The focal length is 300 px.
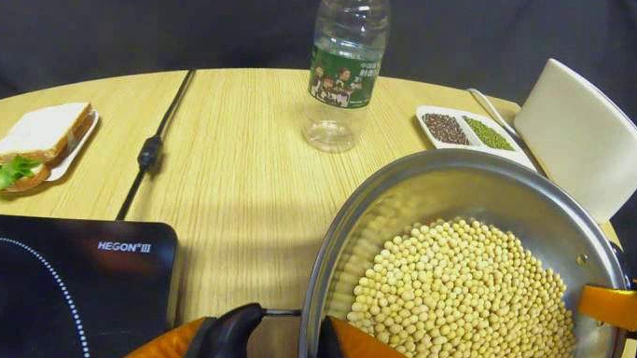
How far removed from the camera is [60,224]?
0.129m

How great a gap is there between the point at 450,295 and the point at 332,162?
170 millimetres

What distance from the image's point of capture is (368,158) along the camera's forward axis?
0.296 meters

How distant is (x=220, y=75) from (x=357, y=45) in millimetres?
268

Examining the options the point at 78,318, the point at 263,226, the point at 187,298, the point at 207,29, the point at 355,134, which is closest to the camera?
the point at 78,318

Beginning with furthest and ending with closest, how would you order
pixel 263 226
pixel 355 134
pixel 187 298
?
pixel 355 134 → pixel 263 226 → pixel 187 298

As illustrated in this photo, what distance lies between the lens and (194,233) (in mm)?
199

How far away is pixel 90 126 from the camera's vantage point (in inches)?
10.16

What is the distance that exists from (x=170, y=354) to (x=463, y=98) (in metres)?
0.565

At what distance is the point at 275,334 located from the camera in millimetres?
156

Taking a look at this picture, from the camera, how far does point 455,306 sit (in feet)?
0.574

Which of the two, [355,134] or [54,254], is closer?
[54,254]

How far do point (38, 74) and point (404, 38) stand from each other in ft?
2.325

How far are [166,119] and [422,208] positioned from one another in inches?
10.58

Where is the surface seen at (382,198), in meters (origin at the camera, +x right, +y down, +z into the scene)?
(0.040, 0.013, 0.179)

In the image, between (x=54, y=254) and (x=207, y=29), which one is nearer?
(x=54, y=254)

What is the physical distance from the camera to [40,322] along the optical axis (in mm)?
82

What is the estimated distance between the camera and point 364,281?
0.186 metres

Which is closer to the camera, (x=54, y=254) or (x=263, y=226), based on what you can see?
(x=54, y=254)

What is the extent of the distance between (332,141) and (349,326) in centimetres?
20.2

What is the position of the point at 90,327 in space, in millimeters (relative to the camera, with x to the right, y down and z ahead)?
(-105, 81, 92)

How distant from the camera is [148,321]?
105mm

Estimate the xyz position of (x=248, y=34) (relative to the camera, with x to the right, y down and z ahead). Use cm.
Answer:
(-10.2, -27.0, 42.2)
